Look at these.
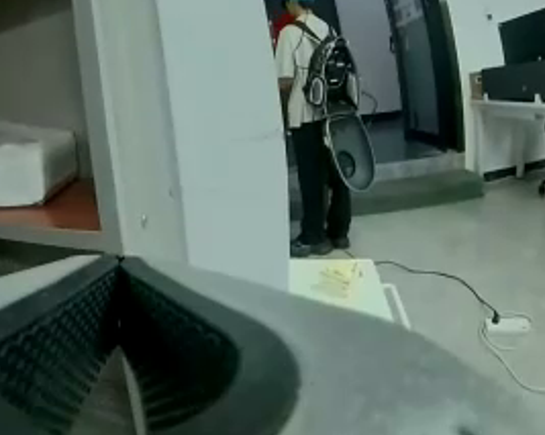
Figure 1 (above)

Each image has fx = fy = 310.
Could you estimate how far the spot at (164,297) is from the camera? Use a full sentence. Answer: The camera's distance to the spot at (164,297) comes out to 4 inches.
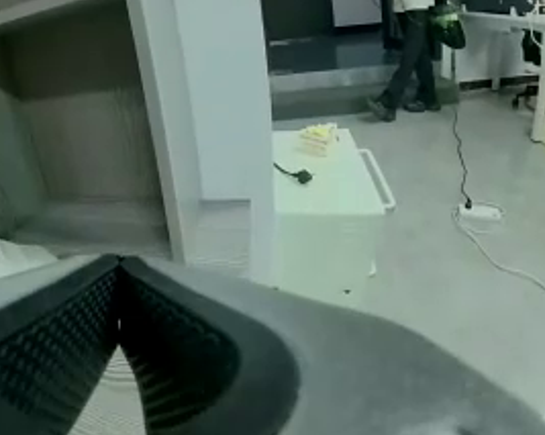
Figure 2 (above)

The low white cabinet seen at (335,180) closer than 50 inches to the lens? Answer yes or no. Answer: Yes.
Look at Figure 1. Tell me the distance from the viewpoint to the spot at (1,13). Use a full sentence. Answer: Measured from the camera, the spot at (1,13) is 8 inches away.
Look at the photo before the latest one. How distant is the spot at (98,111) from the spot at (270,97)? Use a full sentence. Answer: In the real scene, the spot at (270,97) and the spot at (98,111) are separated by 6 inches, point to point.
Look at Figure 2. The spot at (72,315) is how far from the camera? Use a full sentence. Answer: From where the picture was taken, the spot at (72,315) is about 3 inches away.
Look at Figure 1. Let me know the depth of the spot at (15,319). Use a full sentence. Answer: The camera is separated from the spot at (15,319) by 2 inches.
